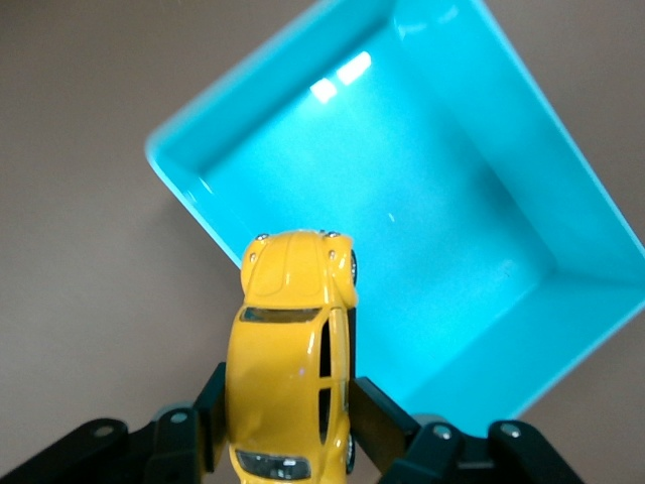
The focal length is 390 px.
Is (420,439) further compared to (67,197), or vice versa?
(67,197)

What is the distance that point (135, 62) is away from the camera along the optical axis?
1.115 feet

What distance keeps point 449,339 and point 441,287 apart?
0.181 ft

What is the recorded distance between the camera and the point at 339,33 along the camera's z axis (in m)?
0.285

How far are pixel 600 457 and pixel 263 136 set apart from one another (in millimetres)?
496

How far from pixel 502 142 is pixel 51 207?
404 mm

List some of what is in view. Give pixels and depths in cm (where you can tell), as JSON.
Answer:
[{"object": "car", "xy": [290, 354], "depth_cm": 12.5}, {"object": "bin", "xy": [190, 187]}]

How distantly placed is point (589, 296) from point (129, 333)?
429mm

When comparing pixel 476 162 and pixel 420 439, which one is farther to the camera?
pixel 476 162

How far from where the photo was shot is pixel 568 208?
33.9 cm

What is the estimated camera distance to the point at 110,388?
36.1 cm

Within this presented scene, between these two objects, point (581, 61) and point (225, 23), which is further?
point (581, 61)

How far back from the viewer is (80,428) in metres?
0.111

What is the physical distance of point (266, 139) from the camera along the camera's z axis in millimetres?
355

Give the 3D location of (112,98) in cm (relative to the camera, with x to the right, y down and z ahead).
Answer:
(-18.7, -12.8, 34.0)

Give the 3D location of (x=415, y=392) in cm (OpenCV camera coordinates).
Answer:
(9.3, 15.3, 40.0)

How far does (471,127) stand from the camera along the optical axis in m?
0.364

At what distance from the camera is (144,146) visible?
347 millimetres
